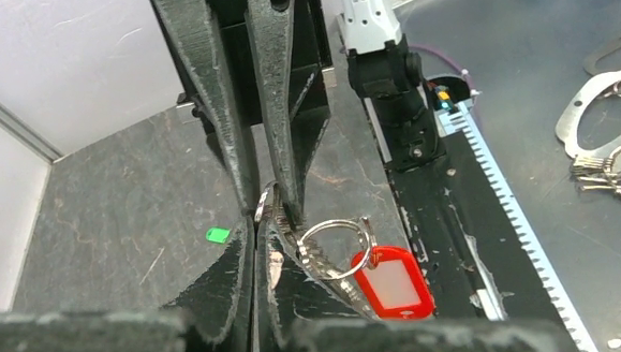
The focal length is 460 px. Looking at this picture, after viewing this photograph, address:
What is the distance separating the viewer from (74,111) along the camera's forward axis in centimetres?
97.0

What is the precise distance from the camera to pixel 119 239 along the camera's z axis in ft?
2.571

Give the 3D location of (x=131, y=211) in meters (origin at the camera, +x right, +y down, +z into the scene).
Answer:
(-0.324, 0.065, 0.810)

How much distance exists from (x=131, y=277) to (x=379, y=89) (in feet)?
1.575

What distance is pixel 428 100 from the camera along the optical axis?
0.689 metres

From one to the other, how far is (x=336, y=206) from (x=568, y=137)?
0.295 m

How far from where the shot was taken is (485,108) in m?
0.658

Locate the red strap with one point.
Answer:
(389, 281)

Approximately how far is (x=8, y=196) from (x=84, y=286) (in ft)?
1.036

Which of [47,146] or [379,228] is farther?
[47,146]

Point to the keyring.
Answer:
(336, 222)

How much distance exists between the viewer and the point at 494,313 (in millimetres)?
505

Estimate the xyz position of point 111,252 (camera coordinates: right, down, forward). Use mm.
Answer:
(-346, 133, 772)

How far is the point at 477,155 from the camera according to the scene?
621 millimetres

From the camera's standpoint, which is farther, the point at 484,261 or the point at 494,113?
the point at 494,113

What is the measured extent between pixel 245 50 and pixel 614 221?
483mm

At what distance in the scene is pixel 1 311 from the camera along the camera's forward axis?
0.783m

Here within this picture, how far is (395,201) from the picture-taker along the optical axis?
628mm

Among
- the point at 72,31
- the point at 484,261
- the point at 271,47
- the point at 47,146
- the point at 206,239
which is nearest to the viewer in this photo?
the point at 271,47
